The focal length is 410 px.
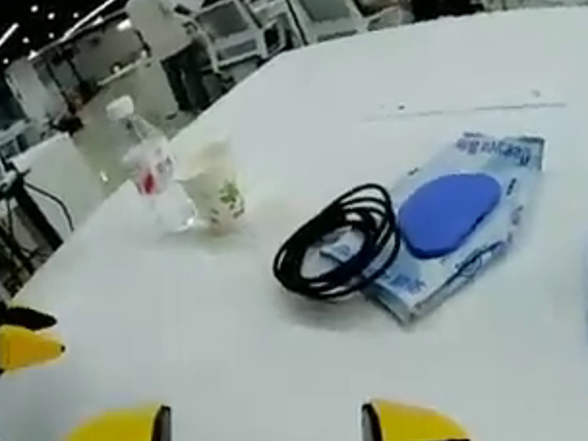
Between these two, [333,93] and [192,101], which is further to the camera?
[192,101]

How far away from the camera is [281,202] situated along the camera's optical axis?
455 mm

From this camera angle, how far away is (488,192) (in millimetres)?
322

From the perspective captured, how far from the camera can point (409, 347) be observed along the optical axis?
0.248 meters

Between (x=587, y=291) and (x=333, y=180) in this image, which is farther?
(x=333, y=180)

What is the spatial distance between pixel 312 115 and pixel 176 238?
0.304 metres

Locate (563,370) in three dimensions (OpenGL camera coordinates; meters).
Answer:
(0.158, -0.084, -0.188)

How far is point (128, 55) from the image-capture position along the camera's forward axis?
15.312 ft

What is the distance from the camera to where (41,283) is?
0.526m

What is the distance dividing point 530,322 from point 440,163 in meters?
0.194

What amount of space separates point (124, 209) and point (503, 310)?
564mm

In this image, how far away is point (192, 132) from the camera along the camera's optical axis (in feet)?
2.704

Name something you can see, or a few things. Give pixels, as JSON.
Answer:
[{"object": "cable", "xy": [335, 242]}]

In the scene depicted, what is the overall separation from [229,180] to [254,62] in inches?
109.39

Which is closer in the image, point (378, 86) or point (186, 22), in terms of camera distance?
point (378, 86)

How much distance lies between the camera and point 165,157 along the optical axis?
0.442 metres

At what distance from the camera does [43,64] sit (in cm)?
453.8

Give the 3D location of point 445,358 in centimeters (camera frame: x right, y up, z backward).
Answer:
(9.5, -8.4, -23.0)
